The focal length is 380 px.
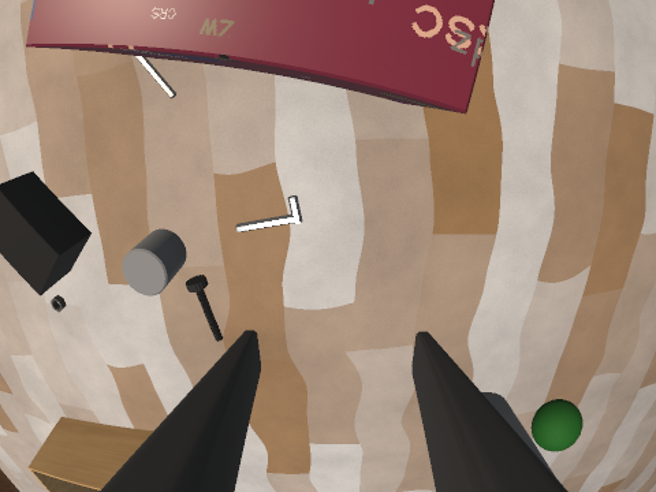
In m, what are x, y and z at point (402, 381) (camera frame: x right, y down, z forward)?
(0.047, 0.086, 0.229)

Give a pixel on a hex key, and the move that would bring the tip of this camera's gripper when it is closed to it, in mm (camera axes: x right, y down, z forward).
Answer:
[275, 220], offset (-28, -41, 85)

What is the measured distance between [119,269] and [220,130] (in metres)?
0.104

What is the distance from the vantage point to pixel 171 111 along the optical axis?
169 mm

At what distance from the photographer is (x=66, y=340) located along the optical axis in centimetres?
22.8

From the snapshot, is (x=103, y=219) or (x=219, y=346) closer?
(x=103, y=219)

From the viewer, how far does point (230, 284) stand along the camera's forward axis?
205 mm

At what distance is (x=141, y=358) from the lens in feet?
0.751

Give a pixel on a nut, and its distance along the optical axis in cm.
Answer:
(59, 305), 21.5 cm

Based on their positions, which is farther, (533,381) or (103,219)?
(533,381)

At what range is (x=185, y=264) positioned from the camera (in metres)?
0.201

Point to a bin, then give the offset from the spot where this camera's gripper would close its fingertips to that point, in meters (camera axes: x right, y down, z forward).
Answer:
[84, 454], offset (-0.195, 0.135, 0.128)

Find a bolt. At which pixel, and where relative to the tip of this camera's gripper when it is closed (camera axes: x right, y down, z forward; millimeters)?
(197, 286), offset (-71, -7, 93)

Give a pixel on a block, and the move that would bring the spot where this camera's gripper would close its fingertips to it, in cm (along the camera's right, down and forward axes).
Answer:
(34,231), offset (-15.5, -3.6, 5.9)

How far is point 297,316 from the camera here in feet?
0.693

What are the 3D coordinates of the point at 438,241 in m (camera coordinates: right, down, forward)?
(0.057, -0.002, 0.192)

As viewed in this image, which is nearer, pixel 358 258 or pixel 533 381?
pixel 358 258

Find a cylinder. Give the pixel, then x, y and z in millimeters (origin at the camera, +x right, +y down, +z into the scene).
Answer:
[153,261], at (-82, 7, 168)

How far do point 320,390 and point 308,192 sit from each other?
5.03 inches

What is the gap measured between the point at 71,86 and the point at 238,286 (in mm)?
146

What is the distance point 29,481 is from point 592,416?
65.9cm

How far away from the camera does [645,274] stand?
0.197 m

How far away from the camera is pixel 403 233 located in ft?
0.626
